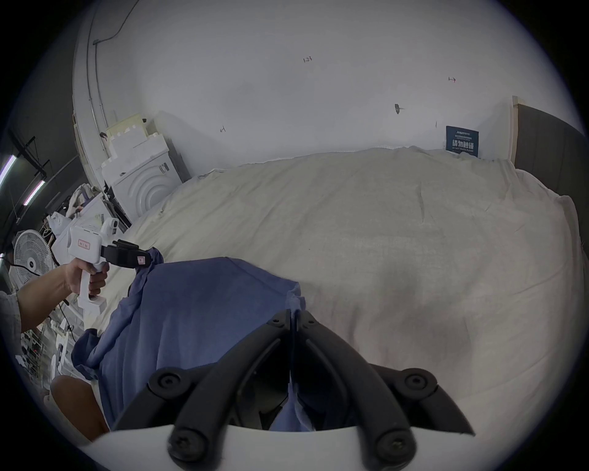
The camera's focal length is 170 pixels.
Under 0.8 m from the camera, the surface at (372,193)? Yes.
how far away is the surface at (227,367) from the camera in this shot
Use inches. 1.9 in.
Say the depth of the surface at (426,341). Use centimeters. 12.1 cm.
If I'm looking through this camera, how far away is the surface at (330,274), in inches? 8.7 in.
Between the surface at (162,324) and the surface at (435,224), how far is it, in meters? 0.462 m.
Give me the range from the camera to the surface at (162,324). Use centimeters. 19.2 cm.
